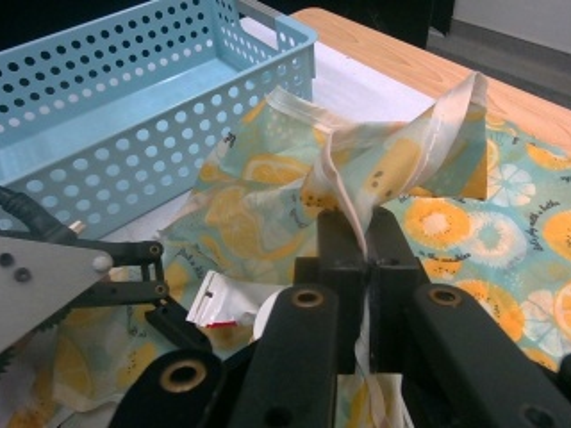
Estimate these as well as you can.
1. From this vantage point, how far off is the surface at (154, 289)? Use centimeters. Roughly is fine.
21
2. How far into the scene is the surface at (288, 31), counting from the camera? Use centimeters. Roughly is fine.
34
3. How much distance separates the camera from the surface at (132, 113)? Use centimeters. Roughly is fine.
43
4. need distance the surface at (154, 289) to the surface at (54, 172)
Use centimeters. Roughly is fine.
11
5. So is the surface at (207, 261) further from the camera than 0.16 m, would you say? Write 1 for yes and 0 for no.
1
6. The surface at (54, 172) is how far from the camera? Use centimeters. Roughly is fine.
26
